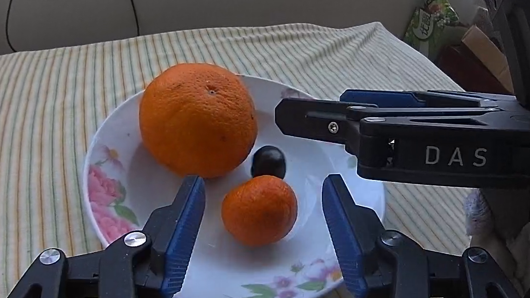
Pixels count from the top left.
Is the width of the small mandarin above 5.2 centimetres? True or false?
False
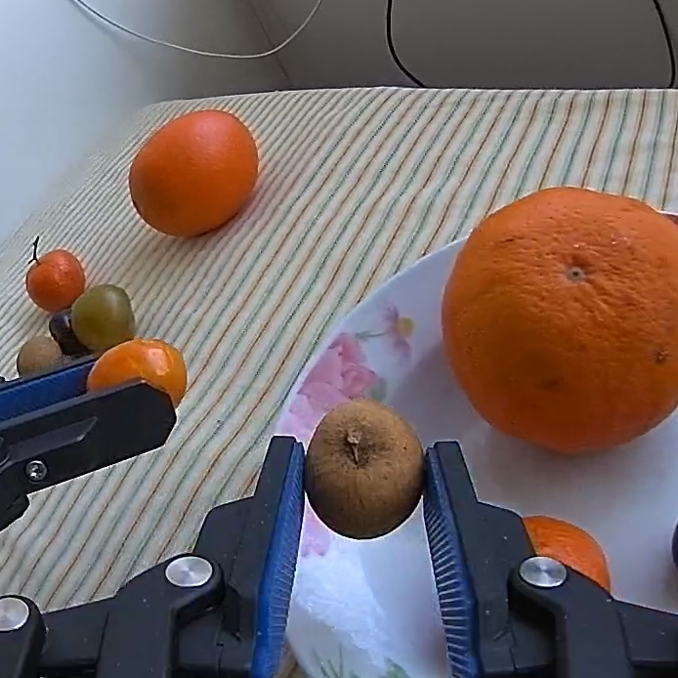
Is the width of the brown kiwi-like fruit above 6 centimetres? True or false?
False
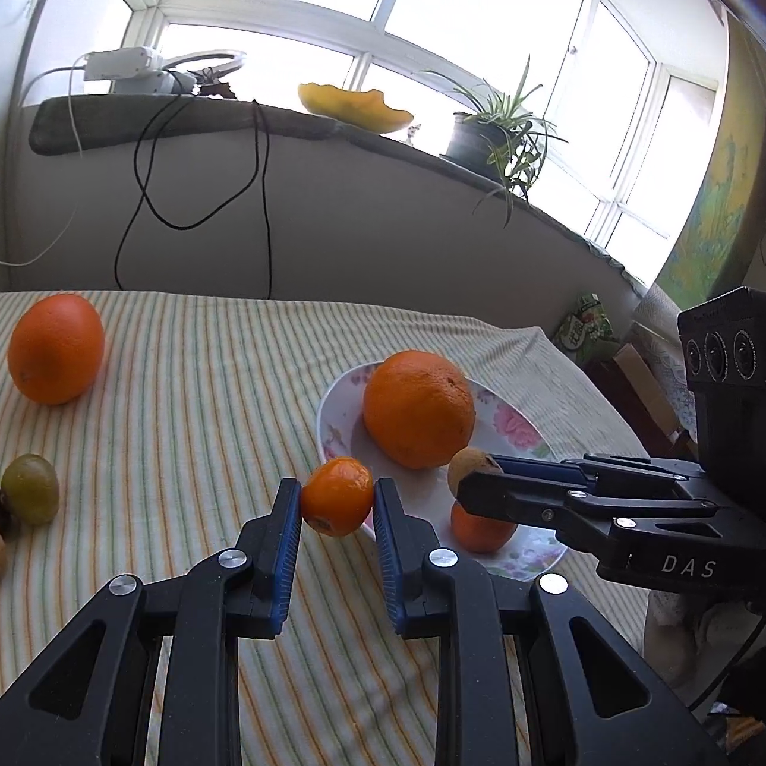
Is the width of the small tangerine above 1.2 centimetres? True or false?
True
